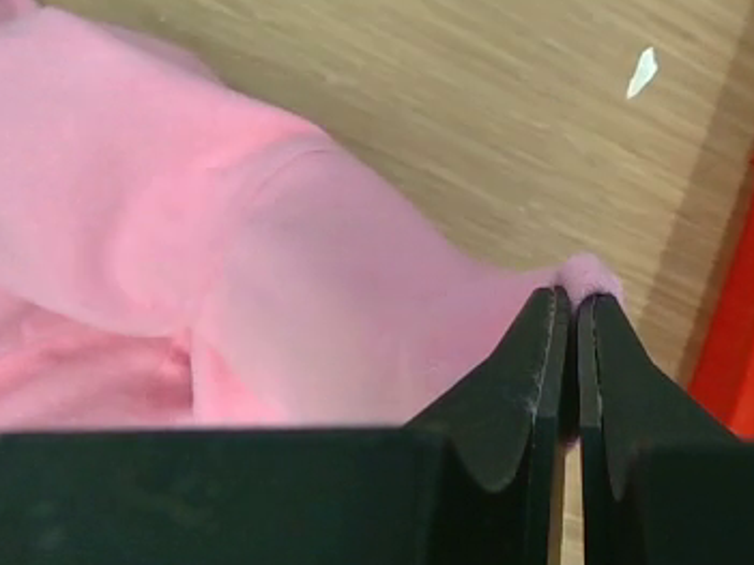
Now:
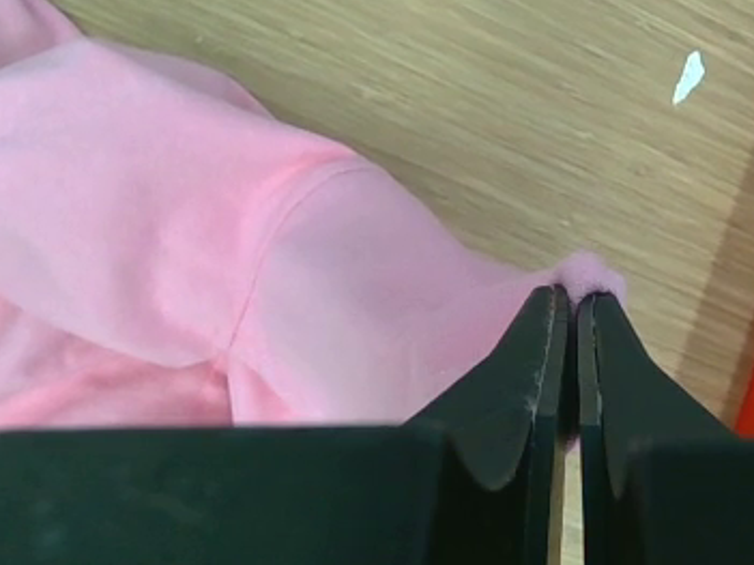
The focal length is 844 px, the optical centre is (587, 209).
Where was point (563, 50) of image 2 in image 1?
[523, 43]
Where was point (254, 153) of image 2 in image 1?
[225, 129]
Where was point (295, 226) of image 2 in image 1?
[266, 201]
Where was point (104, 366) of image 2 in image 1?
[61, 340]
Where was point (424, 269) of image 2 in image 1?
[395, 243]
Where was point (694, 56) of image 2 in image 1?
[648, 53]
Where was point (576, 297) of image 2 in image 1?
on the gripper
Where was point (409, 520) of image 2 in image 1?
on the gripper
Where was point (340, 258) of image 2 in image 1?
[312, 232]
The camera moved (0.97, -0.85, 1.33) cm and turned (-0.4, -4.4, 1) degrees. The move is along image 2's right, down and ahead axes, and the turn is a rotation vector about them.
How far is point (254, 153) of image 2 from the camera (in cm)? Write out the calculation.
In image 1: (225, 129)
Lens distortion: small
With the camera's turn undone = (225, 129) rotated by (0.4, 4.4, -1) degrees = (298, 131)
Shift in x = 298 - 254 = 44 px
Pixels from centre = 298 - 587 = -289 px
Depth = (focal length * move right - pixels from centre * move ahead) / shift = (844 * 0.97 - (-289) * 1.33) / 44 = (818.68 - (-384.37)) / 44 = 1203.05 / 44 = 27.3 cm
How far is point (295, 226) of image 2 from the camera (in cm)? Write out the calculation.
In image 1: (266, 201)
Lens distortion: small
With the camera's turn undone = (266, 201) rotated by (0.4, 4.4, -1) degrees = (338, 200)
Shift in x = 338 - 295 = 43 px
Pixels from centre = 338 - 587 = -249 px
Depth = (focal length * move right - pixels from centre * move ahead) / shift = (844 * 0.97 - (-249) * 1.33) / 43 = (818.68 - (-331.17)) / 43 = 1149.85 / 43 = 26.7 cm
